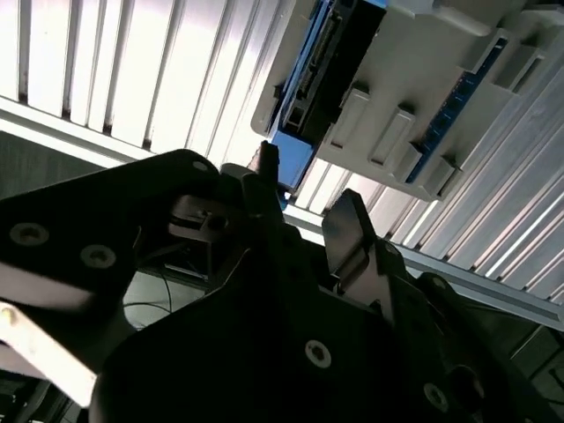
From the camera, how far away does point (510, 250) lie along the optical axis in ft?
1.301

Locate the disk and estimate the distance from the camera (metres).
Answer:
(330,62), 0.159 metres

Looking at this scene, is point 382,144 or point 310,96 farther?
point 382,144

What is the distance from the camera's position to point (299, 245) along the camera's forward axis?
0.295ft

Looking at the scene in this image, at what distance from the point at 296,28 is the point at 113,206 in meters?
0.254

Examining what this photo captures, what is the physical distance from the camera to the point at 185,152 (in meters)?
0.110

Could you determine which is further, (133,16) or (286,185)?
(133,16)

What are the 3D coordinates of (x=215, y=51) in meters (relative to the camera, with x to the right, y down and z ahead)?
(-0.056, -0.136, 0.299)

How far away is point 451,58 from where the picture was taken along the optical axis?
289 millimetres

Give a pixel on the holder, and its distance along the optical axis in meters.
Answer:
[423,106], 0.309 meters

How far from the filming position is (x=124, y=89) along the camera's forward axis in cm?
31.7

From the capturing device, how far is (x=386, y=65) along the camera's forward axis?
0.960ft

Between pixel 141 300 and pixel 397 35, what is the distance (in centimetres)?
137.0

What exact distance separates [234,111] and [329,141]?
0.302ft

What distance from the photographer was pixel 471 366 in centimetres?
8.9

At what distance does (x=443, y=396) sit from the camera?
0.067m

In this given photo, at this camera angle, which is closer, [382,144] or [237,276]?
[237,276]

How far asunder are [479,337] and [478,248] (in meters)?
0.349

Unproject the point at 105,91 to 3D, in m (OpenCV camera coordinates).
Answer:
(-0.162, -0.109, 0.318)
